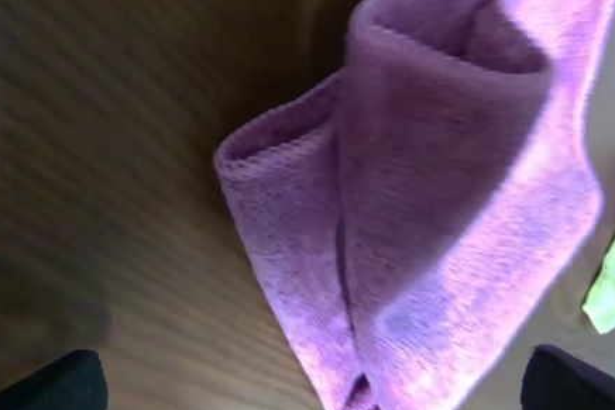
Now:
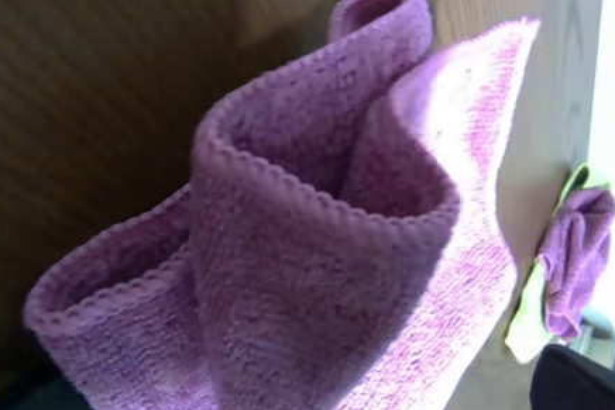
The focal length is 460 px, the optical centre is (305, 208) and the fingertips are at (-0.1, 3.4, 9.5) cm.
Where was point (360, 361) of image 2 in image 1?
[470, 208]
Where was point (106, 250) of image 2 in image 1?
[264, 129]
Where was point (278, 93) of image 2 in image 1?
out of view
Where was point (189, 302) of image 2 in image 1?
[332, 164]
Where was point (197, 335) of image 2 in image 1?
[333, 195]
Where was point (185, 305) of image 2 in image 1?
[328, 166]
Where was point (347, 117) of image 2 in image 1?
[459, 22]
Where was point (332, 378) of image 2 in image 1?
[445, 221]
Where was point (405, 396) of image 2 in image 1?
[492, 292]
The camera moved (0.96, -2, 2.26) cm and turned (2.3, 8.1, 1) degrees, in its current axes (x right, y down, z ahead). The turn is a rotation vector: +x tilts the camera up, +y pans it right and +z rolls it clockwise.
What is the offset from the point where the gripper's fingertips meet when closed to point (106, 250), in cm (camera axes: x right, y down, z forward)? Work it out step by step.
Same point in image 1: (264, 129)
Lens distortion: small
Corrected for the turn = (264, 129) rotated by (-2.3, -8.1, -1) degrees = (196, 148)
Parallax in y = 148 - 250 = -102 px
Pixels from centre = 148 - 208 = -60 px
Depth = (focal length * move down - pixels from centre * move ahead) / parallax = (460 * (-2) - (-60) * 2.26) / (-102) = (-920 - (-135.6)) / (-102) = -784.4 / (-102) = 7.7 cm
Right of the camera = (x - centre x) * depth / focal length = (106 - 305) * 7.7 / 460 = -3.3 cm
Down from the camera = (y - centre y) * depth / focal length = (250 - 208) * 7.7 / 460 = 0.7 cm
From the fingertips = (right, down, depth) - fingertips = (-3.3, 0.7, 7.7) - (-0.1, 3.4, 9.5) = (-3.2, -2.7, -1.8) cm
Between the fingers? no
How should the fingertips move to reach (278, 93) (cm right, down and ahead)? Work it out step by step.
Same point in image 1: out of view, so can't triangulate
Estimated depth ≈ 8.1 cm
Right of the camera = (x - centre x) * depth / focal length = (278 - 305) * 8.1 / 460 = -0.5 cm
Down from the camera = (y - centre y) * depth / focal length = (93 - 208) * 8.1 / 460 = -2.0 cm
From the fingertips = (right, down, depth) - fingertips = (-0.5, -2.0, 8.1) - (-0.1, 3.4, 9.5) = (-0.4, -5.4, -1.4) cm
Between the fingers? no
